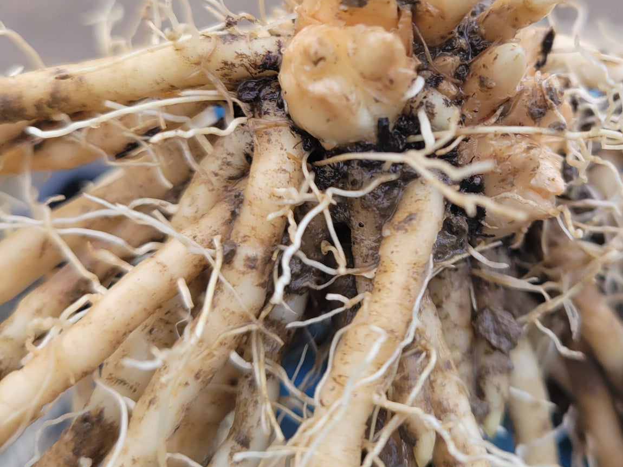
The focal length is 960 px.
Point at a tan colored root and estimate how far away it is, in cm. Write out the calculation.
Location: (494, 351)
Edge pixels: (492, 284), (494, 434)
Size in the image = sqrt((494 - 492)^2 + (434 - 284)^2) = 150 px
True size: about 1.7 cm
Distance from the camera = focal length * true size / size in the image = 960 * 1.7 / 150 = 10.9 cm
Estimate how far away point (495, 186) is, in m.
0.10
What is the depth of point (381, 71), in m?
0.09
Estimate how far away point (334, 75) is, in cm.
9.3
